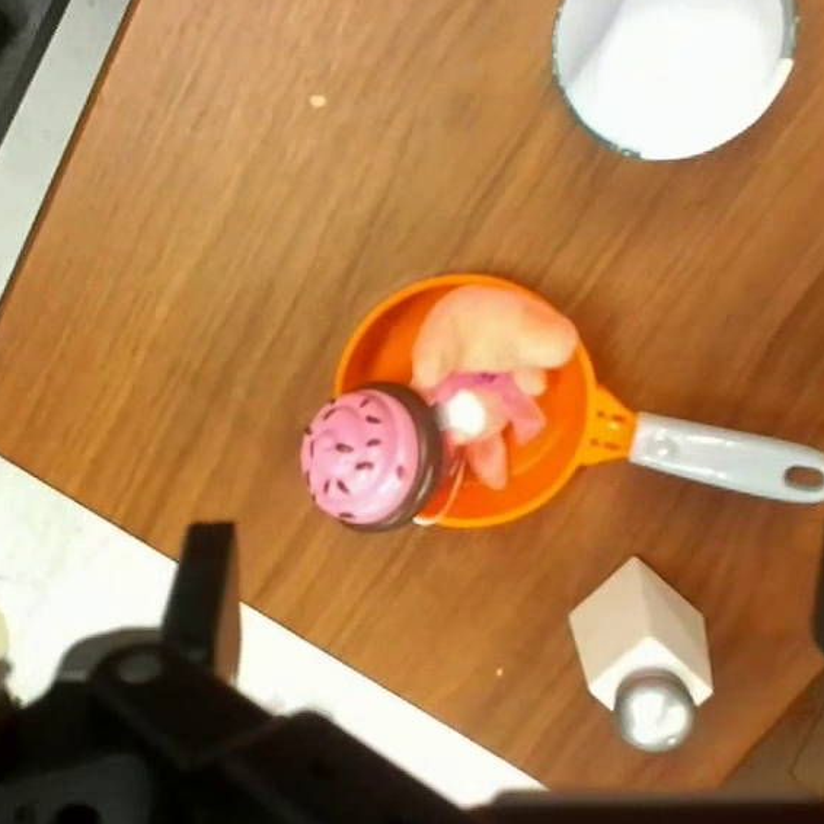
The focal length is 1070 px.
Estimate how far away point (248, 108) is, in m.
0.375
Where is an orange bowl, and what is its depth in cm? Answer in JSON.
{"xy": [511, 501], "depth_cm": 37.3}
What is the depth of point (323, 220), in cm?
38.2
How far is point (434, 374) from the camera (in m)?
0.332
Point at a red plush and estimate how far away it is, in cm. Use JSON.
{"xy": [489, 335], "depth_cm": 33.7}
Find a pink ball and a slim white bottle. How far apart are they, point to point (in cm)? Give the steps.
Pink ball: at (363, 457), depth ~ 32.9 cm
Slim white bottle: at (642, 632), depth ~ 35.0 cm
Gap across the image ~ 10.9 cm
Depth gap = 35.0 - 32.9 = 2.1 cm
Distance = sqrt(gap across the image**2 + depth gap**2) = sqrt(10.9**2 + 2.1**2) = 11.1 cm
